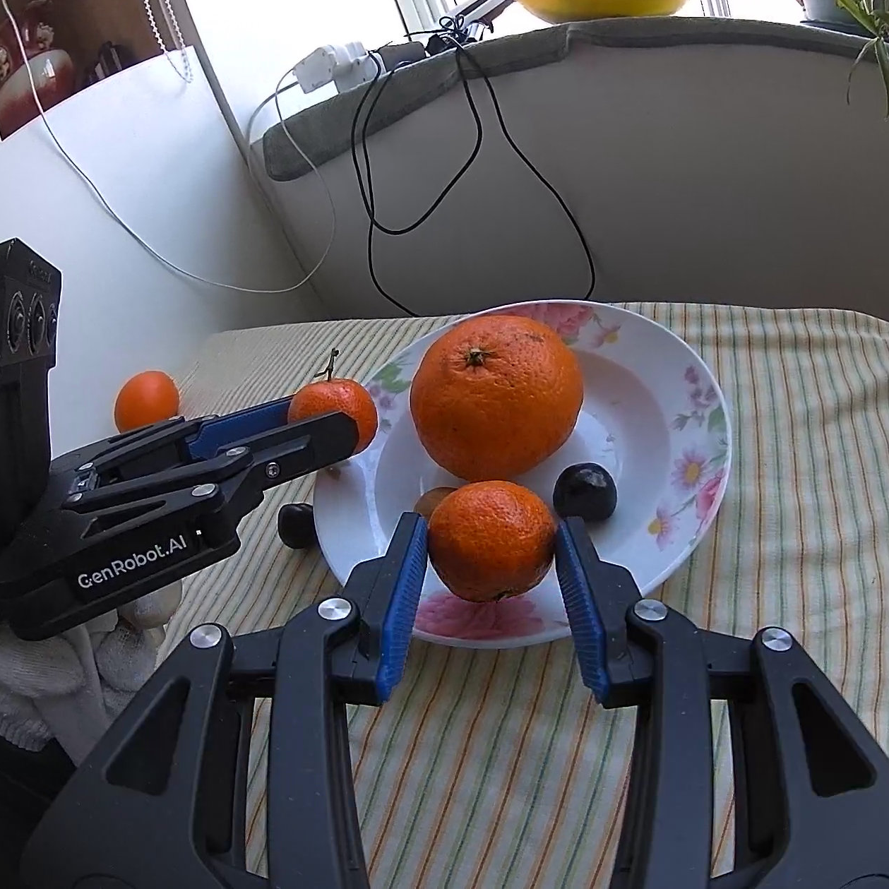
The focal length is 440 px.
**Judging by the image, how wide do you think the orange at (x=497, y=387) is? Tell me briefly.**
Probably around 0.069 meters.

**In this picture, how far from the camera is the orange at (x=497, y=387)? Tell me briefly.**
0.155 meters.

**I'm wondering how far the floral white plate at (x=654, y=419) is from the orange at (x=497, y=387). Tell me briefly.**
~0.072 meters

